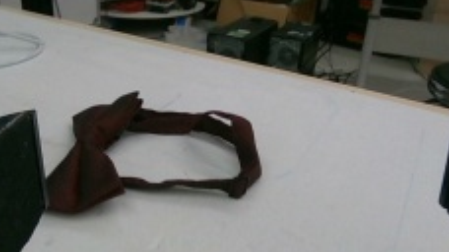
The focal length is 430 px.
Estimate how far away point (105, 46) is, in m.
0.53
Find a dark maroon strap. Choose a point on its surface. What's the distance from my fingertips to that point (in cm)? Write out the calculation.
Where the fingertips would meet: pixel (230, 134), depth ≈ 11.2 cm
Dark maroon strap: pixel (85, 182), depth ≈ 24.5 cm
Ahead = object depth − fingertip depth = 24.5 − 11.2 = 13.3 cm
Right of the fingertips ≈ -7.2 cm
Down from the fingertips ≈ 3.5 cm
Distance = √(ahead² + right² + down²) = √(13.3² + (-7.2)² + 3.5²) = 15.5 cm
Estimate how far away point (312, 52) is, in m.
1.92
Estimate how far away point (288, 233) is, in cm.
23.4
